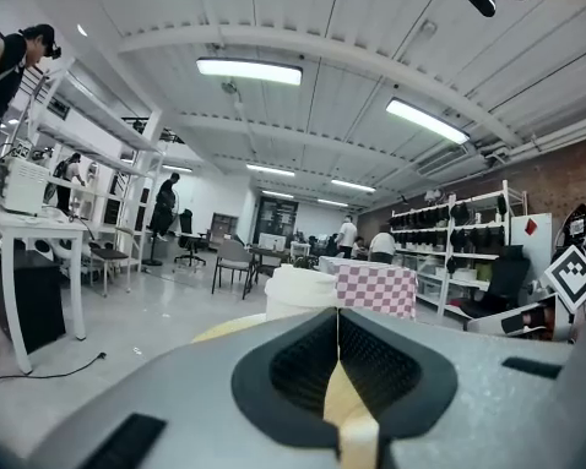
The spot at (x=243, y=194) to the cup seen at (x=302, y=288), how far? 5.00 m
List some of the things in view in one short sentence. There are people, chairs, tables, shelves, a white container, a checkered cloth and a black-and-white square marker.
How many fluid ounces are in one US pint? 16 US fluid ounces
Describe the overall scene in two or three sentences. This is a large indoor workspace with a white ceiling and a pale, shiny floor. Several people are standing or working around the room, with furniture and storage along the sides. The camera looks out over a grey device with dark pads at the bottom of the view.
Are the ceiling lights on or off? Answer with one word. On
